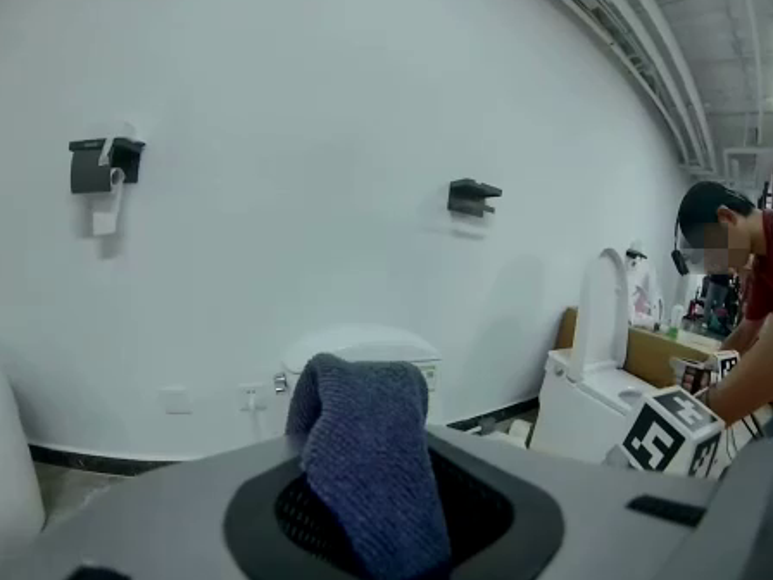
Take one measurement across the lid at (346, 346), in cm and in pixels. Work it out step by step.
Real span ≈ 30.9 cm
Edge pixels: (287, 352), (421, 339)
Span in pixels = √((421 − 287)² + (352 − 339)²) = 135 px
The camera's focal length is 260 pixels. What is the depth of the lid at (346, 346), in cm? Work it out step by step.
Depth = focal length × real span / span in pixels = 260 × 30.9 / 135 = 59.5 cm
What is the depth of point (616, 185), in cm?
131.0
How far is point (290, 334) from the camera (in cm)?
77.0
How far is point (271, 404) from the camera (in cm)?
79.6
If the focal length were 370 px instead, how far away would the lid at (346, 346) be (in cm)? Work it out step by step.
Depth = focal length × real span / span in pixels = 370 × 30.9 / 135 = 84.7 cm
